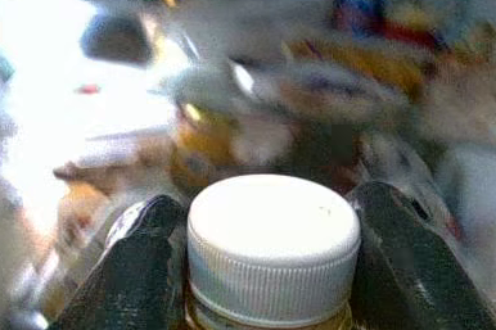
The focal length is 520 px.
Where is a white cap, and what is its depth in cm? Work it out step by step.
Location: (273, 238)
Opposite edges: (189, 251), (357, 251)
Apparent size = 357 - 189 = 168 px
Real size ≈ 2.5 cm
Depth = focal length × real size / apparent size = 520 × 2.5 / 168 = 7.7 cm
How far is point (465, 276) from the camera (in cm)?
6.8
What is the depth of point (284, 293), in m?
0.073
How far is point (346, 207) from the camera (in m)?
0.083
